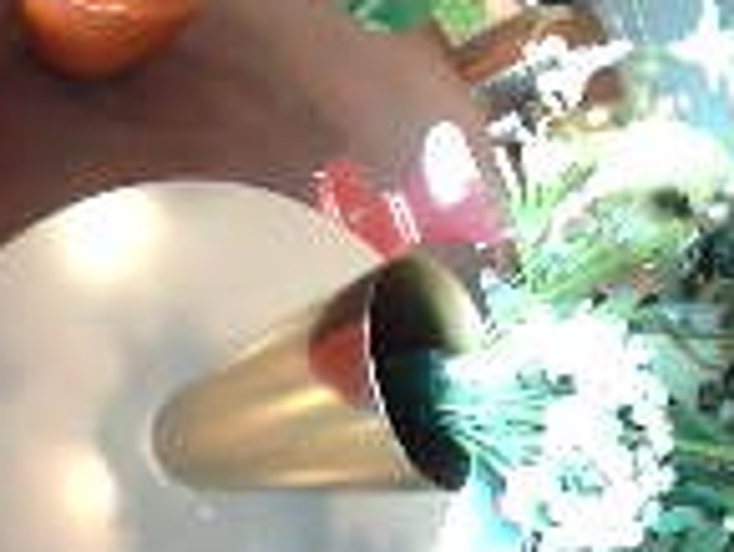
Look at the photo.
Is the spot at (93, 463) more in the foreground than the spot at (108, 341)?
yes

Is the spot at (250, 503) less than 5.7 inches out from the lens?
no

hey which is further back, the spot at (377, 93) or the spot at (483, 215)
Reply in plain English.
For the spot at (377, 93) versus the spot at (483, 215), the deeper object is the spot at (377, 93).

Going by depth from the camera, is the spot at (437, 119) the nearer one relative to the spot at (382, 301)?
no

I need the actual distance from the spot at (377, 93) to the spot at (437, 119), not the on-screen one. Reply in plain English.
The distance separating the spot at (377, 93) and the spot at (437, 119) is roughly 51.3 inches.

